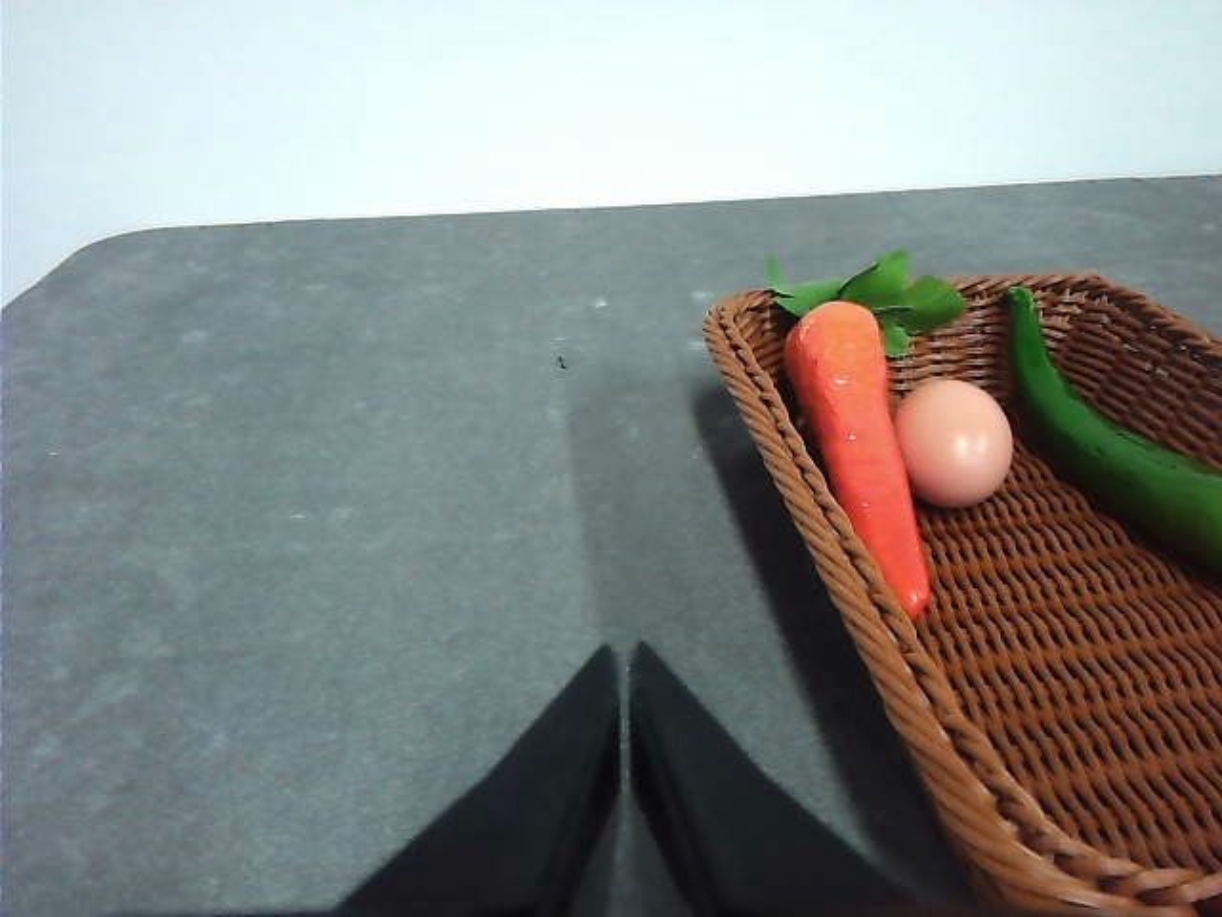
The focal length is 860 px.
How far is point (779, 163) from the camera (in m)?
0.712
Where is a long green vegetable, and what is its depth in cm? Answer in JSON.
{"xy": [1117, 459], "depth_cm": 32.1}
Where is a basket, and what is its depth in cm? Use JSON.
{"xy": [1032, 650], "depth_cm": 27.5}
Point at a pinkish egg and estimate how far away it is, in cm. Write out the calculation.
Pixel: (953, 442)
Opposite edges: (940, 380), (973, 505)
Apparent span = sqrt((973 - 940)^2 + (505 - 380)^2) = 129 px
Real span ≈ 5.2 cm
Distance from the camera = focal length * real span / apparent span = 860 * 5.2 / 129 = 34.7 cm
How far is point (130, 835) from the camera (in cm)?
24.1
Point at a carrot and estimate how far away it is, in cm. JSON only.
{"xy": [860, 430], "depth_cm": 31.8}
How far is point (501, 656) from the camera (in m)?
0.295
